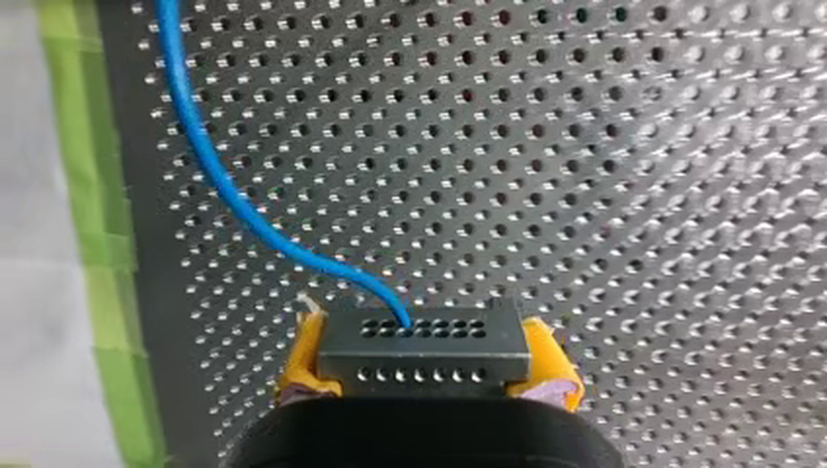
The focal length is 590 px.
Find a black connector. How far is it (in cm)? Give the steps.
Position in the image: (424, 350)
Opposite edges: (319, 348), (529, 350)
Size in the image = √((529 - 319)² + (350 - 348)²) = 210 px
Real size ≈ 4.0 cm
Distance from the camera = focal length × real size / size in the image = 590 × 4.0 / 210 = 11.2 cm
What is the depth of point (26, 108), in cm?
38.0
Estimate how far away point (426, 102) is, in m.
0.34
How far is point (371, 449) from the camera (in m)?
0.08
